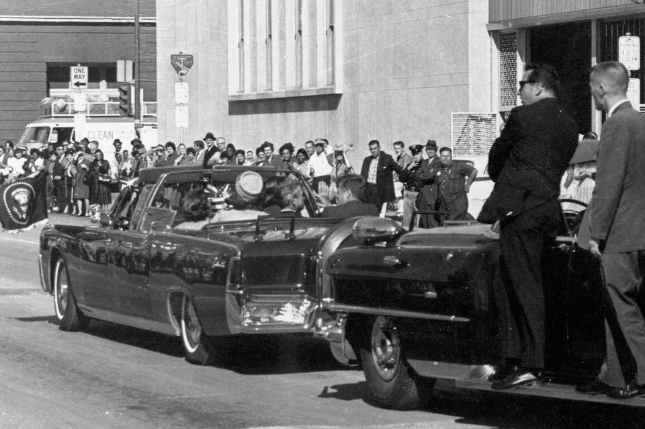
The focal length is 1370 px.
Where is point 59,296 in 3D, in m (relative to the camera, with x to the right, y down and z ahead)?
(-2.53, 0.79, 13.15)

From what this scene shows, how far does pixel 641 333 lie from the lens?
729 centimetres

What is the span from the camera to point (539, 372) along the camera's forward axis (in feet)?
25.7

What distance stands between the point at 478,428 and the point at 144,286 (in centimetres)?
403

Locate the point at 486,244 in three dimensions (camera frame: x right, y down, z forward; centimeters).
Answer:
(96, 18, 807)

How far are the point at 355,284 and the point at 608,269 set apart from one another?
2.04 meters

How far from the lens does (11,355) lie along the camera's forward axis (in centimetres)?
1136

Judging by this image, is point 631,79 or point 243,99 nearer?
point 631,79

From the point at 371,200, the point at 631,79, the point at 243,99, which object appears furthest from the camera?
the point at 243,99

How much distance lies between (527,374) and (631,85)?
10149mm

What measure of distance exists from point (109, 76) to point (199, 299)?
48198mm

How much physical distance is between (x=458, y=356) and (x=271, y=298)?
7.54 ft

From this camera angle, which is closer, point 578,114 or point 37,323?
point 37,323

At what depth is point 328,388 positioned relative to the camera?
9787mm

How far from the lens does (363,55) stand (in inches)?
1138

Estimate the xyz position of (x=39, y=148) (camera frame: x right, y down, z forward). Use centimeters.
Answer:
(-889, -208, 4303)

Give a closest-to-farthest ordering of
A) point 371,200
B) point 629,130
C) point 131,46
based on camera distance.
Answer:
point 629,130
point 371,200
point 131,46

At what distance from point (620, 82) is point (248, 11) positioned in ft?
87.9

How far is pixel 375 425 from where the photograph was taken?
27.2 ft

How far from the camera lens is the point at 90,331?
1305 cm

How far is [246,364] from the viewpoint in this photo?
10925 millimetres

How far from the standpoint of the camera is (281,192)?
1186cm

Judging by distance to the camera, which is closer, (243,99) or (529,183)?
(529,183)
